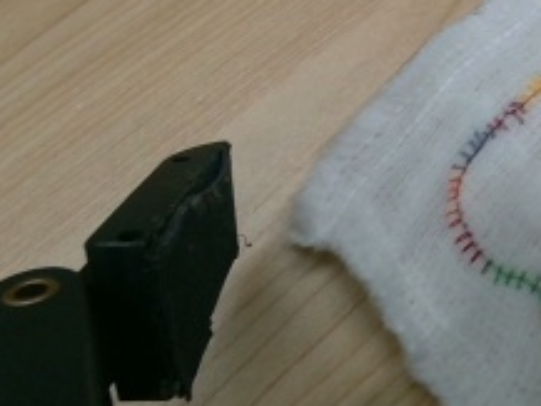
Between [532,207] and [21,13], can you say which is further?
[21,13]

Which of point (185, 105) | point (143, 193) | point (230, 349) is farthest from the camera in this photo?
point (185, 105)

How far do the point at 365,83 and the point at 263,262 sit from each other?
51 mm

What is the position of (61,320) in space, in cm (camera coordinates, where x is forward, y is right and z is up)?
(6.8, -2.4, -1.4)

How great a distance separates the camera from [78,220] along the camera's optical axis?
0.124m

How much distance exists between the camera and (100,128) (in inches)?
5.24

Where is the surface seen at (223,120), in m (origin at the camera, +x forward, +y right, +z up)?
(0.131, -0.011, 0.019)

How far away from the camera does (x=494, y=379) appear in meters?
0.101

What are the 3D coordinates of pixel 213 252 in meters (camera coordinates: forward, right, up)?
(0.091, -0.009, -0.008)

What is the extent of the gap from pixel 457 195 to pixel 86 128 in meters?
0.087

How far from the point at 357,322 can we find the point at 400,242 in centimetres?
1.9

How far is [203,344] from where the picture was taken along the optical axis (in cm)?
8.7

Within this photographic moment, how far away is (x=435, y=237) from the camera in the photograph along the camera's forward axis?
113 millimetres

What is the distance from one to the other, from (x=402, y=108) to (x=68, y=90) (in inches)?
3.14

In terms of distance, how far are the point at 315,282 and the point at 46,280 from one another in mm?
54

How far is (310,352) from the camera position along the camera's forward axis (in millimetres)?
108

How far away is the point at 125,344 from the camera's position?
0.250 ft

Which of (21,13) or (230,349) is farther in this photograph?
(21,13)

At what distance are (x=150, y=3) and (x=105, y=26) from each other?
1.3 centimetres

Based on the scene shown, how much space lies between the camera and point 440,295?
108 mm

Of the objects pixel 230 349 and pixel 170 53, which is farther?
pixel 170 53

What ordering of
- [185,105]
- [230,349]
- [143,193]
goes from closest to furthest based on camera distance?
[143,193]
[230,349]
[185,105]

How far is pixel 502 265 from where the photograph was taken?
10.9 cm
